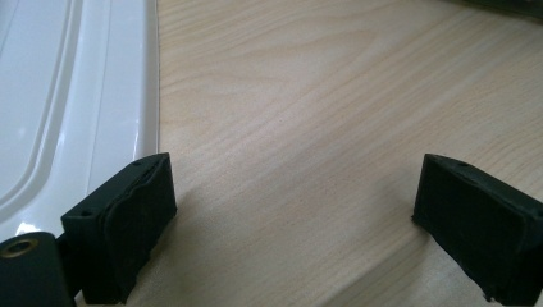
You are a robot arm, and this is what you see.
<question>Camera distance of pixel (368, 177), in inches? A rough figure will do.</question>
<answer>I'd estimate 4 in.</answer>
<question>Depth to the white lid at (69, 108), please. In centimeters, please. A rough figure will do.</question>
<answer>Approximately 12 cm.</answer>
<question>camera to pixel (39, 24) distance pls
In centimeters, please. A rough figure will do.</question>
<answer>The camera is 14 cm from pixel (39, 24).</answer>
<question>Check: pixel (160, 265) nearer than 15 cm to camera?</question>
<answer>yes</answer>
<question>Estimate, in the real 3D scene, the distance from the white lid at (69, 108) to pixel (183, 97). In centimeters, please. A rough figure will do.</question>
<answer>I get 5 cm.</answer>
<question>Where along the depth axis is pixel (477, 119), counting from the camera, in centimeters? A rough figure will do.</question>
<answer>Estimated at 12 cm.</answer>
